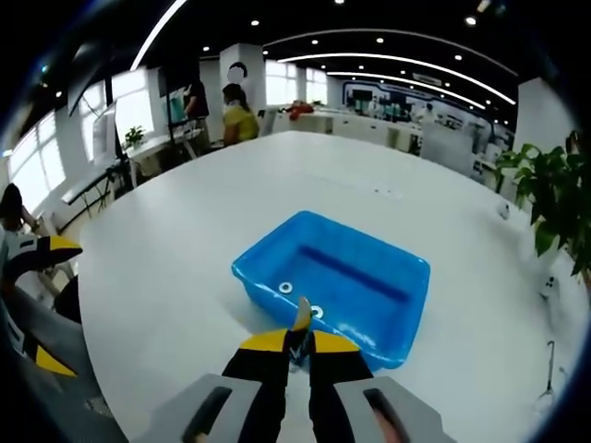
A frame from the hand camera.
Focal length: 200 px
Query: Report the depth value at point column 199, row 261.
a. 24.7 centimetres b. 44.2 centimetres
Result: a
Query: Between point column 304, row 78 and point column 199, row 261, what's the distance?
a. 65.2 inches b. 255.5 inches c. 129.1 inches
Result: b
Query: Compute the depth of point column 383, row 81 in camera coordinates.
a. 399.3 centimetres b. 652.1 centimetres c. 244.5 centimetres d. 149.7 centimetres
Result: a
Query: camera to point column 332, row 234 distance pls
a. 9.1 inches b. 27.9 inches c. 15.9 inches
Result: a
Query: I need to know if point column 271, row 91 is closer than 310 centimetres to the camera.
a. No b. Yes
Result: a
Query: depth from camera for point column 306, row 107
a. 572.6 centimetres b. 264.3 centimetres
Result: b
